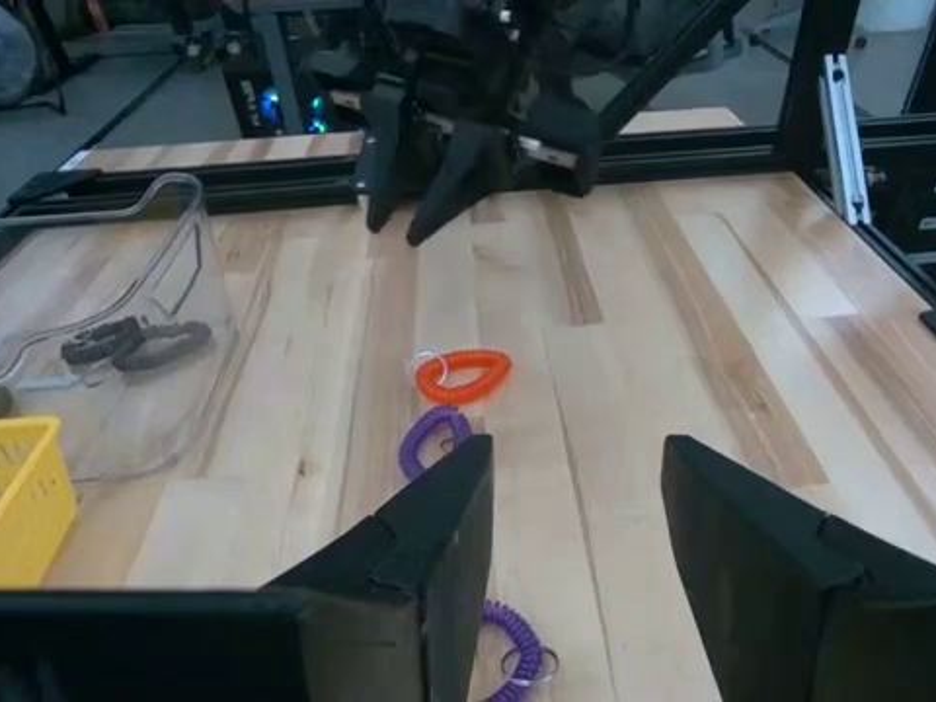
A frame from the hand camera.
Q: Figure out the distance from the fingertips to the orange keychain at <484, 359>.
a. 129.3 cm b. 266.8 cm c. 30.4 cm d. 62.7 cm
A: c.
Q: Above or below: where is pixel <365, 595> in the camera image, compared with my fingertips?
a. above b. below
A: b.
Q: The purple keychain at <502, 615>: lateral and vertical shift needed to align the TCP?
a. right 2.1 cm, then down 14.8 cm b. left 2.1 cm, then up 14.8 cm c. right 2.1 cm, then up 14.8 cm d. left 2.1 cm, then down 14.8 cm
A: d.
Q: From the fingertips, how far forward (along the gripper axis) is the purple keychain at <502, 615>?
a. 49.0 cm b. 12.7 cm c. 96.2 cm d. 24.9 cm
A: b.
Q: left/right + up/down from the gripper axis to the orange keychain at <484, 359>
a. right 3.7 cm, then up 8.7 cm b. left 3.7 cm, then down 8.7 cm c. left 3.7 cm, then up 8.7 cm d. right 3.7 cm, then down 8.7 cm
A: b.
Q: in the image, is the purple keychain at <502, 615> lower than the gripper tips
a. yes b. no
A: a.
